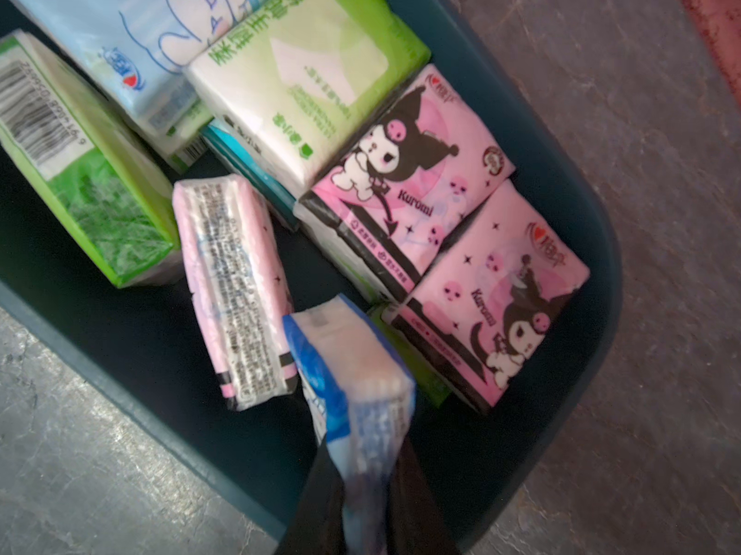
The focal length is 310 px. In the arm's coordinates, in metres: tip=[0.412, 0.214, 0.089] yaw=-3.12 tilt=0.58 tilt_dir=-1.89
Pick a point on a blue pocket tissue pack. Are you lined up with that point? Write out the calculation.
Blue pocket tissue pack: pixel (348, 384)
Where the gripper would land: (365, 448)
Offset right in the picture ≈ -0.009 m
Offset up in the picture ≈ 0.024 m
Picture right, in the arm's axes = (cos(yaw), sin(yaw)) = (cos(-3.12), sin(-3.12)) = (-1.000, -0.022)
Picture up, in the arm's axes = (-sin(yaw), cos(yaw)) = (0.022, -1.000)
Move = offset right × picture right + offset up × picture up = -0.009 × (-1.000, -0.022) + 0.024 × (0.022, -1.000) = (0.010, -0.024) m
Goal = tip + move = (0.412, 0.214) + (0.010, -0.024) = (0.422, 0.190) m
Distance to move = √(0.010² + (-0.024)²) = 0.026 m
Lined up (within 0.02 m)? 0.026 ≥ 0.02, so no
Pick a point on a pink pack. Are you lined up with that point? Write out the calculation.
Pink pack: pixel (233, 288)
Where the gripper would land: (365, 448)
Offset right in the picture ≈ -0.043 m
Offset up in the picture ≈ 0.046 m
Picture right, in the arm's axes = (cos(yaw), sin(yaw)) = (cos(-3.12), sin(-3.12)) = (-1.000, -0.022)
Picture up, in the arm's axes = (-sin(yaw), cos(yaw)) = (0.022, -1.000)
Move = offset right × picture right + offset up × picture up = -0.043 × (-1.000, -0.022) + 0.046 × (0.022, -1.000) = (0.044, -0.045) m
Goal = tip + move = (0.412, 0.214) + (0.044, -0.045) = (0.456, 0.169) m
Distance to move = √(0.044² + (-0.045)²) = 0.063 m
Lined up (within 0.02 m)? 0.063 ≥ 0.02, so no
